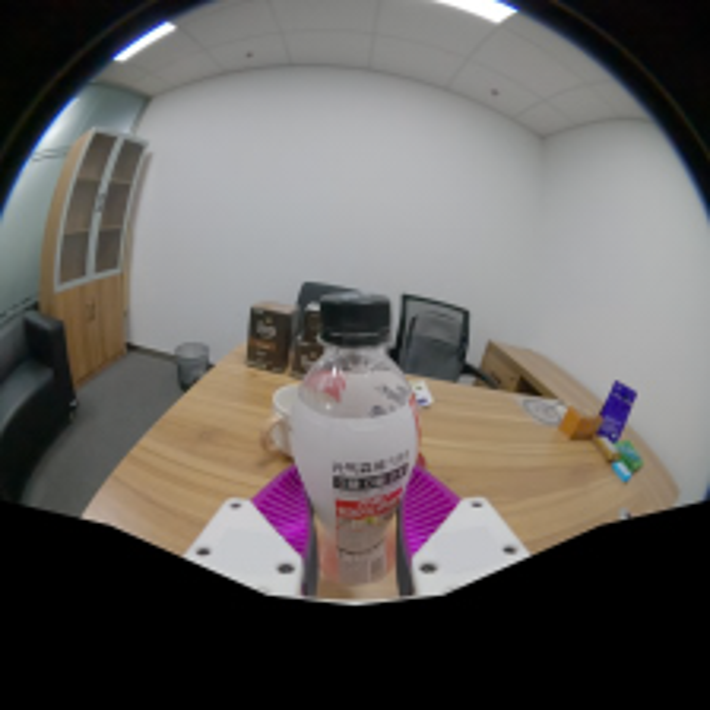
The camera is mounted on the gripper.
**Question:** Taking depth into account, what's the distance between the point at x=410, y=122 and the point at x=540, y=264? Answer in a sentence.
**Answer:** The Euclidean distance from the point at x=410, y=122 to the point at x=540, y=264 measures 55.7 inches.

**Question:** Need the camera-distance difference: the point at x=410, y=122 minus the point at x=400, y=451. Answer in a sentence.
**Answer:** Seen from the camera, the point at x=410, y=122 lies further off than the point at x=400, y=451 by about 50.8 inches.

**Question:** Tell me which of the point at x=432, y=515 and the point at x=277, y=309 is more distant from the lens. Answer in a sentence.
**Answer:** Of the point at x=432, y=515 and the point at x=277, y=309, the camera is farther from the point at x=277, y=309.

**Question:** For this image, determine the depth of the point at x=337, y=489. Answer in a sentence.
**Answer:** The depth of the point at x=337, y=489 is 3.7 inches.

**Question:** How far away does the point at x=540, y=264 sit from the point where this was shot? Answer in a sentence.
**Answer:** The range from the camera to the point at x=540, y=264 is 65.6 inches.

**Question:** Check: the point at x=147, y=264 nearer than 30 inches to camera? Return a boolean.
**Answer:** false

**Question:** How much distance lies between the point at x=400, y=451 and the point at x=432, y=515, point to point? Answer in a sentence.
**Answer:** In the real scene, the point at x=400, y=451 and the point at x=432, y=515 are separated by 1.2 inches, point to point.

**Question:** The point at x=337, y=489 is how far from the point at x=277, y=309? Answer in a sentence.
**Answer:** In the real scene, the point at x=277, y=309 and the point at x=337, y=489 are separated by 21.8 inches, point to point.

